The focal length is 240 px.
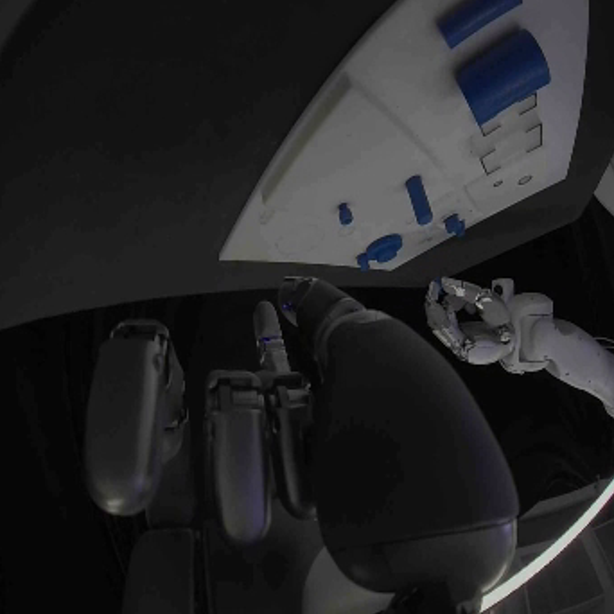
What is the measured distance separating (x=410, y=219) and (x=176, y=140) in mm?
286

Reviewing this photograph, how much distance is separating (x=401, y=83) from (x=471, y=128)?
93 mm

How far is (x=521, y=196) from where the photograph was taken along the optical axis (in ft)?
0.935

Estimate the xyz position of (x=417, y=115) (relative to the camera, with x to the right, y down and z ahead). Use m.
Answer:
(0.081, -0.121, 0.156)

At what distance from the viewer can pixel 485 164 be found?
7.21 inches

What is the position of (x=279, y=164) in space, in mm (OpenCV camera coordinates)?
(-21, -86, 172)

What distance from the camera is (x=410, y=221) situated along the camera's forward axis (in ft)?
1.033

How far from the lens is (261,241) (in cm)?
27.6

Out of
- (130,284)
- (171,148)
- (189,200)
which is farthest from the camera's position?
(130,284)

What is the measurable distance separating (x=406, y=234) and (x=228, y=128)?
302 millimetres

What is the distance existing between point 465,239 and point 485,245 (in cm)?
13.8

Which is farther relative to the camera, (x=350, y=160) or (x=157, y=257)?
(x=157, y=257)

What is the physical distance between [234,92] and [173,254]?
0.167 meters

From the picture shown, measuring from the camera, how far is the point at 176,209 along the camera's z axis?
7.48 inches

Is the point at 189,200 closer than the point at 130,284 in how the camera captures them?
Yes

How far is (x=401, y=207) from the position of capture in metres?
0.261

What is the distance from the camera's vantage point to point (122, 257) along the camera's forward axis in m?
0.211

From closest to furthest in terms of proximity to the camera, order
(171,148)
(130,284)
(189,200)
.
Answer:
(171,148) → (189,200) → (130,284)

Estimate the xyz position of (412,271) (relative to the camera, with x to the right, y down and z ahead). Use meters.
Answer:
(0.280, -0.081, 0.613)

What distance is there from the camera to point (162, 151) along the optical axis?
13.7 cm

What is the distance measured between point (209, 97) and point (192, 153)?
0.039 metres

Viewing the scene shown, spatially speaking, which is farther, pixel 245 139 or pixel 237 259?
pixel 237 259

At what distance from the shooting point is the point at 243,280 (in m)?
0.370
